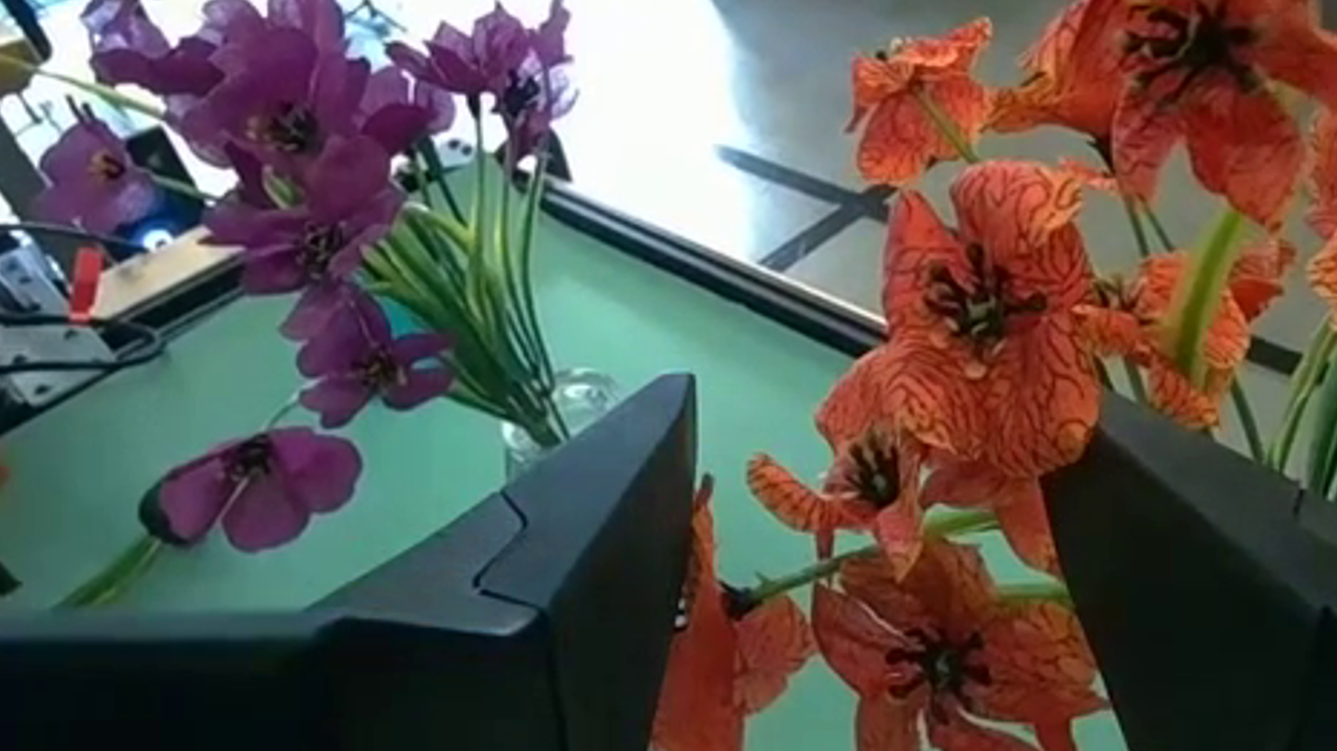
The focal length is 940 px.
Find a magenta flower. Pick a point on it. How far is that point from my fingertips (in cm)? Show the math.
Where the fingertips would meet: at (892, 421), depth ≈ 10.9 cm
Magenta flower: at (277, 476), depth ≈ 18.6 cm
Ahead = object depth - fingertip depth = 18.6 - 10.9 = 7.7 cm
Right of the fingertips ≈ -11.5 cm
Down from the fingertips ≈ 2.4 cm
Distance = √(ahead² + right² + down²) = √(7.7² + (-11.5)² + 2.4²) = 14.0 cm
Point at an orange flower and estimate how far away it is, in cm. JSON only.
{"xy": [924, 67], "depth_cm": 17.4}
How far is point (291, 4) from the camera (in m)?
0.177
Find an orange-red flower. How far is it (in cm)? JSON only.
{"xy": [987, 283], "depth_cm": 9.0}
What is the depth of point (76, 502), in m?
0.515
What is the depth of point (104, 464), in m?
0.538
